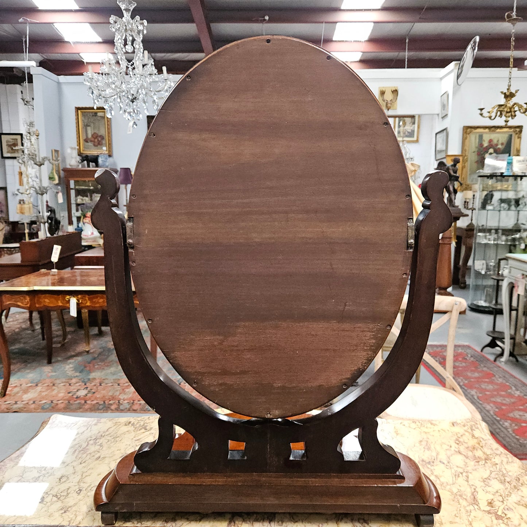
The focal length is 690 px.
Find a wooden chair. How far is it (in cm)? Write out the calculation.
Location: (448, 317)
Endpoints: (415, 382), (448, 297)
Size in pixels = sqrt((448 - 415)^2 + (382 - 297)^2) = 91 px
Real size: about 48.0 cm
Depth = focal length * real size / size in pixels = 690 * 48.0 / 91 = 364.0 cm
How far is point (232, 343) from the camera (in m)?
2.770
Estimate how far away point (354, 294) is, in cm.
275.9
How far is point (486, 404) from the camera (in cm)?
409.3
